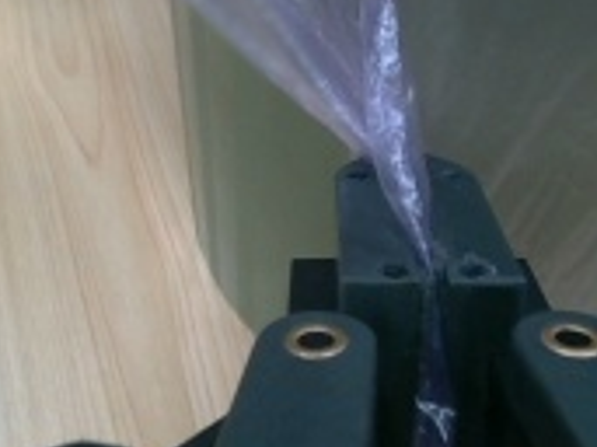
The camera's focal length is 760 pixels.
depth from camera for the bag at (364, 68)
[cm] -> 10.0 cm.
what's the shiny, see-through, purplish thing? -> it looks like a piece of crinkled clear plastic, maybe a bag or some wrap.
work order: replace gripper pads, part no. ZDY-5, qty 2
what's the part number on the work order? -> it's ZDY-5
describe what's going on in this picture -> a dark gripper has its fingers closed around some crinkled, see-through plastic. behind it there's a dull greenish-grey surface, with light wood grain on the left. the picture is a bit blurry.
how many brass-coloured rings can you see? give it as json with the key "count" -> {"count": 2}
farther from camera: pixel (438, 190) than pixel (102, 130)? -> No.
